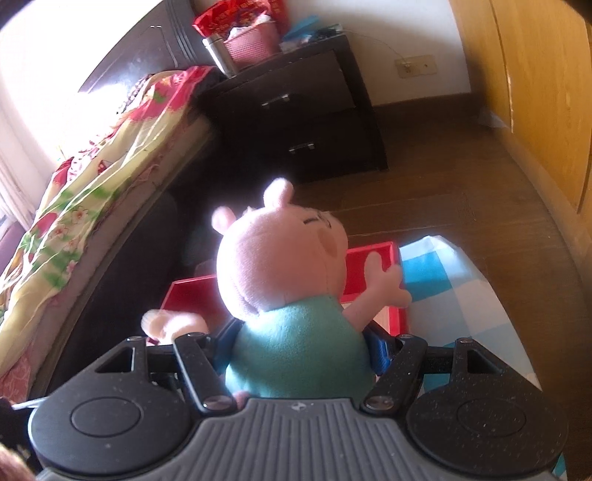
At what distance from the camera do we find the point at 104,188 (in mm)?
546

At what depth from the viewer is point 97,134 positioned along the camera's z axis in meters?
0.994

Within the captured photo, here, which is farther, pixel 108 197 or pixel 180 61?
pixel 180 61

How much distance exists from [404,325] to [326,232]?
0.341ft

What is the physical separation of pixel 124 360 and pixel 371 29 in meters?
1.243

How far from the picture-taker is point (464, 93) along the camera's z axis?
0.873m

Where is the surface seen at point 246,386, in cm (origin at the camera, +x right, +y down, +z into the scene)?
(-1.9, 4.8, 9.4)

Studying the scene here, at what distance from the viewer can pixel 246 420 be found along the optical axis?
0.167ft

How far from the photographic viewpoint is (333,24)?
2.494 feet

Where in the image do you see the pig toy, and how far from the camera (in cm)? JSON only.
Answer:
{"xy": [281, 281], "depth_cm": 10.8}

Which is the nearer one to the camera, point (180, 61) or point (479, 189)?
point (479, 189)

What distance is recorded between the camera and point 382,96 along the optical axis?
1.017 meters

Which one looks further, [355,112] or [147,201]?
[355,112]

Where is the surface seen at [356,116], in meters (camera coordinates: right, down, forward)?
(0.179, -0.435, 0.761)

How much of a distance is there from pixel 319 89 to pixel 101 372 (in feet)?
2.797

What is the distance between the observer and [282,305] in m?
0.108

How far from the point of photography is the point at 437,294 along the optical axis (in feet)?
0.829

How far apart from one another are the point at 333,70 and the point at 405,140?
1.488 ft
